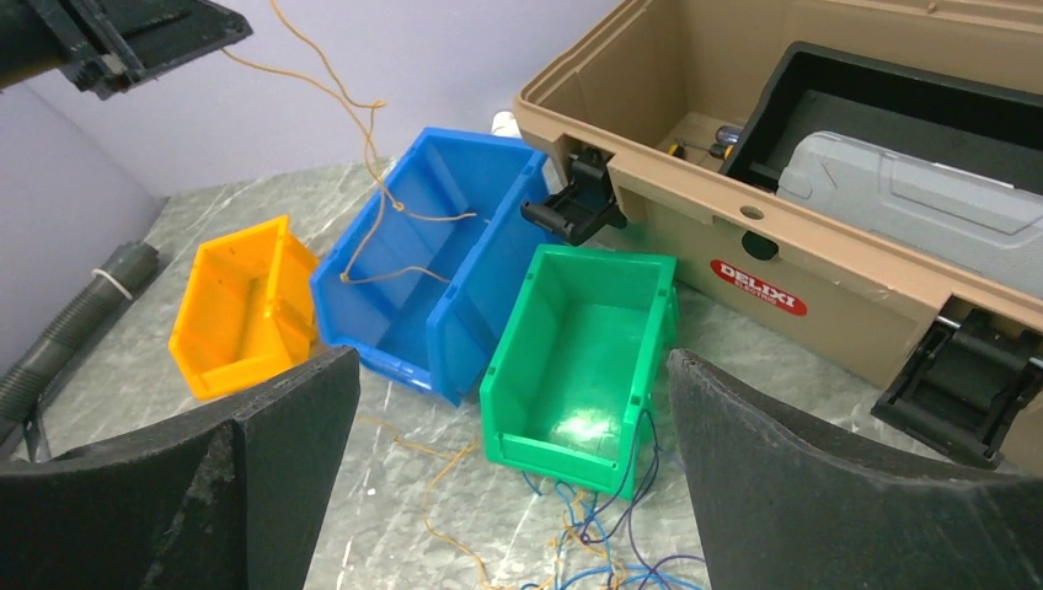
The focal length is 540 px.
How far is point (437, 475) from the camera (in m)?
0.463
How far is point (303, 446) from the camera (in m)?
0.113
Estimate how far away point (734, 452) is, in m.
0.100
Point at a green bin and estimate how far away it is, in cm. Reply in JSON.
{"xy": [592, 326], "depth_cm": 49.7}
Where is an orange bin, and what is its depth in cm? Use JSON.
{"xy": [244, 326], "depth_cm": 63.2}
